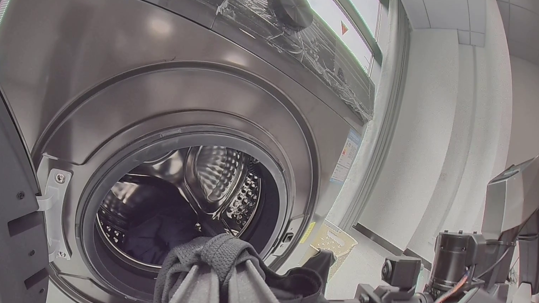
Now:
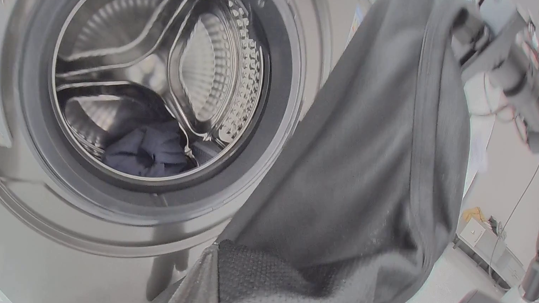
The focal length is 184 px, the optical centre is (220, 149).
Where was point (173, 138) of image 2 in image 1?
[185, 226]
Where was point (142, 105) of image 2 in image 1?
[160, 192]
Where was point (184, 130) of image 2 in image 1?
[195, 210]
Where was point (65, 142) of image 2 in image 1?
[103, 246]
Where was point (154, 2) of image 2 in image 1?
hidden
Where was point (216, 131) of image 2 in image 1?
[223, 213]
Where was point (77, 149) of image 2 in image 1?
[111, 248]
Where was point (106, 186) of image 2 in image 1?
[131, 277]
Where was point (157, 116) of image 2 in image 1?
[172, 201]
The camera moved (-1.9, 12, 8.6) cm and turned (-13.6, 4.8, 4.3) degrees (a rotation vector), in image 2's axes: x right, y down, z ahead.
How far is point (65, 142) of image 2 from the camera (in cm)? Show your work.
Match in image 1: (103, 246)
Lens distortion: too large to triangulate
Estimated depth ~ 17.6 cm
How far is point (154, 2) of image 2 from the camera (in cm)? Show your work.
Match in image 1: hidden, so can't triangulate
Estimated depth ~ 33.6 cm
